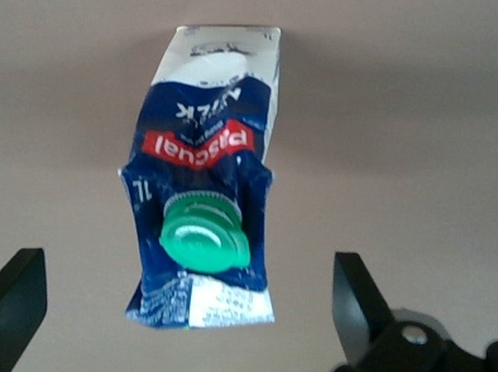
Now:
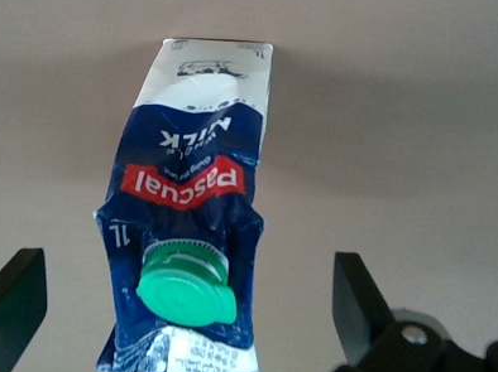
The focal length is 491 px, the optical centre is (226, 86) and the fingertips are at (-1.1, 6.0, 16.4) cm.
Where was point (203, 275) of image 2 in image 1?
[219, 223]
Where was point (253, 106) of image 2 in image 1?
[261, 79]
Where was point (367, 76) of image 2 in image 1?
[372, 57]
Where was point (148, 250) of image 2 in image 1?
[168, 203]
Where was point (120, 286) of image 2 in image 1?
[144, 237]
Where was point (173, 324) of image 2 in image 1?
[193, 272]
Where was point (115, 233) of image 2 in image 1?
[138, 189]
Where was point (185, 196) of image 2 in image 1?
[200, 157]
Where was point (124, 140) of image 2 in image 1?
[143, 112]
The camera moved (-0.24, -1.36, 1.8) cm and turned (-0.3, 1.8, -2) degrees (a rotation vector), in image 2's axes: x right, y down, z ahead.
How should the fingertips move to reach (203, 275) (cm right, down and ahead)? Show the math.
Same point in image 1: (219, 223)
Lens distortion: small
Without the rotation = (219, 223) rotated by (0.3, -1.8, 2) degrees = (199, 220)
Disparity in y = 220 - 275 = -55 px
Pixels from centre = 220 - 86 = 134 px
Depth = (focal length * move down - pixels from centre * move ahead) / disparity = (491 * (-1.36) - 134 * 1.8) / (-55) = (-667.76 - 241.2) / (-55) = -908.96 / (-55) = 16.5 cm
Right of the camera = (x - centre x) * depth / focal length = (203 - 226) * 16.5 / 491 = -0.8 cm
Down from the camera = (y - centre y) * depth / focal length = (275 - 86) * 16.5 / 491 = 6.4 cm
From the fingertips = (right, down, depth) - fingertips = (-0.8, 6.4, 16.5) - (-1.1, 6.0, 16.4) = (0.3, 0.4, 0.1) cm
Would the fingertips close on that exact spot? yes
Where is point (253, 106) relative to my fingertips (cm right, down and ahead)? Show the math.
Same point in image 1: (261, 79)
Lens distortion: small
Without the rotation = (261, 79) rotated by (0.3, -1.8, 2) degrees = (246, 77)
Disparity in y = 77 - 106 = -29 px
Pixels from centre = 77 - 86 = -9 px
Depth = (focal length * move down - pixels from centre * move ahead) / disparity = (491 * (-1.36) - (-9) * 1.8) / (-29) = (-667.76 - (-16.2)) / (-29) = -651.56 / (-29) = 22.5 cm
Right of the camera = (x - centre x) * depth / focal length = (253 - 226) * 22.5 / 491 = 1.2 cm
Down from the camera = (y - centre y) * depth / focal length = (106 - 86) * 22.5 / 491 = 0.9 cm
From the fingertips = (right, down, depth) - fingertips = (1.2, 0.9, 22.5) - (-1.1, 6.0, 16.4) = (2.3, -5.1, 6.1) cm
Would the fingertips close on that exact spot? no
